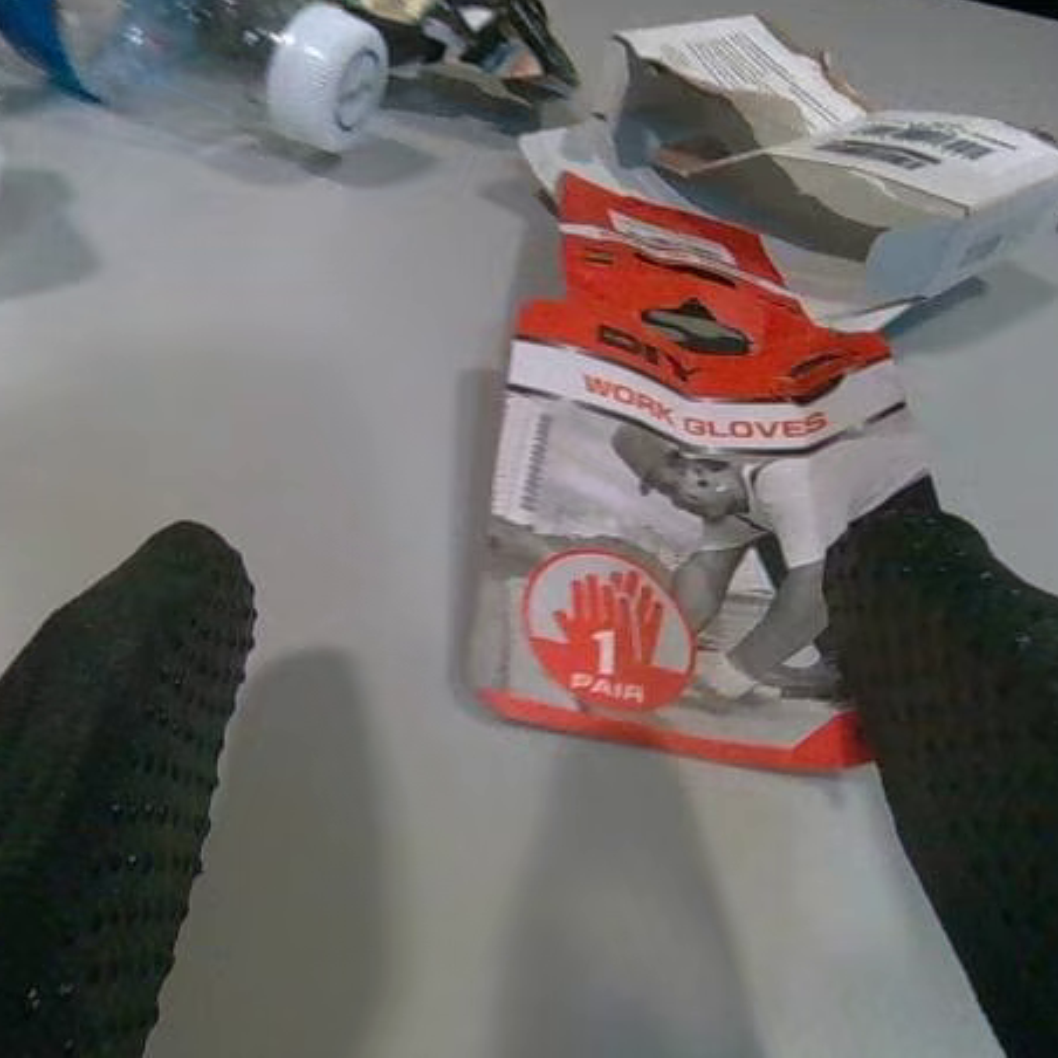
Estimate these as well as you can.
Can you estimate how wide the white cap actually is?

about 2.7 centimeters

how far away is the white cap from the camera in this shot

about 20.5 centimeters

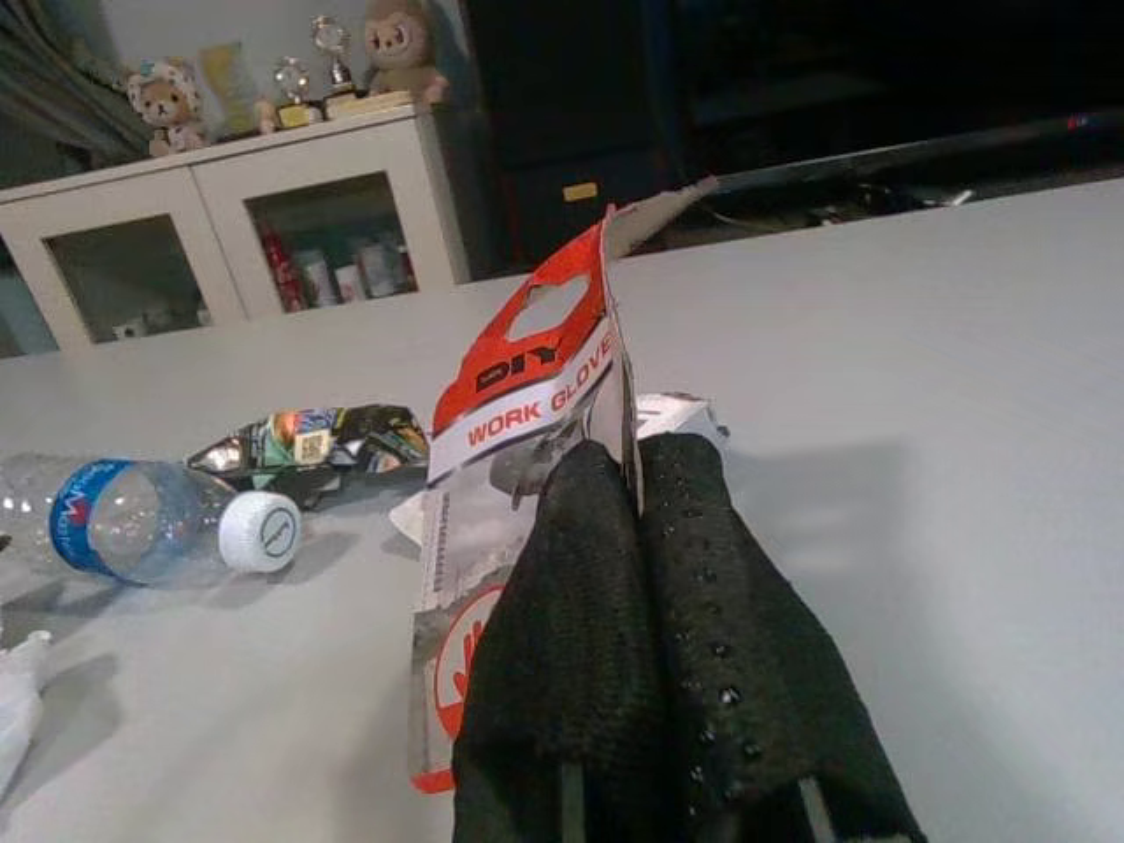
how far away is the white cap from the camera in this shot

about 25.8 centimeters

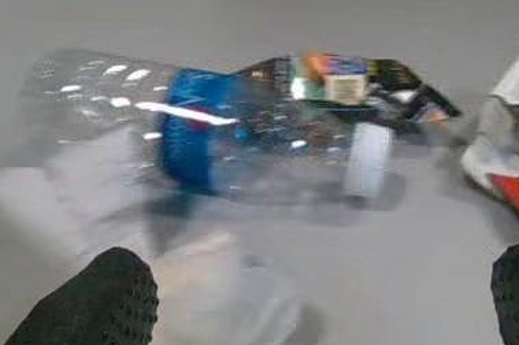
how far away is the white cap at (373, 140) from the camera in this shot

about 21.8 centimeters

